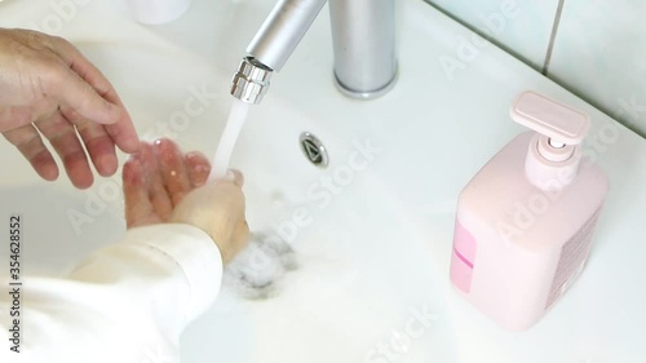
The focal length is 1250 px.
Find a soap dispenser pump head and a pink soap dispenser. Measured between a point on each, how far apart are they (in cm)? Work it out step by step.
Soap dispenser pump head: pixel (551, 140), depth ≈ 75.2 cm
Pink soap dispenser: pixel (529, 216), depth ≈ 76.4 cm
Offset in the image plane ≈ 4.8 cm
Depth offset = 76.4 − 75.2 = 1.2 cm
Distance = √(offset in the image plane² + depth offset²) = √(4.8² + 1.2²) = 4.9 cm
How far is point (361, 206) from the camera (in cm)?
93.7
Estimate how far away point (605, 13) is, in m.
0.848
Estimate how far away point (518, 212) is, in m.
0.766
